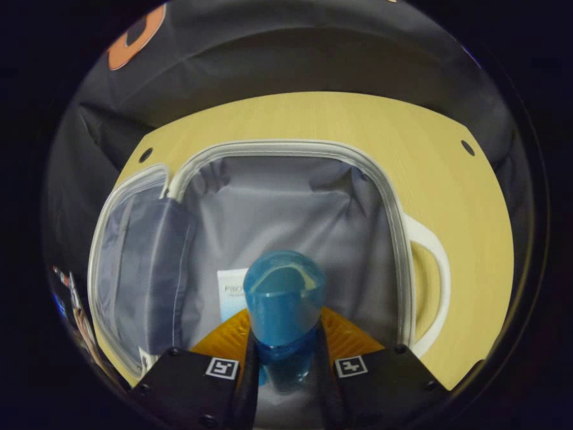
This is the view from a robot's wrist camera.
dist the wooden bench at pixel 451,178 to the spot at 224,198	33.8 centimeters
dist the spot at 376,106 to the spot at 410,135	11.4 centimeters
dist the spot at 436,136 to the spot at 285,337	44.0 centimeters
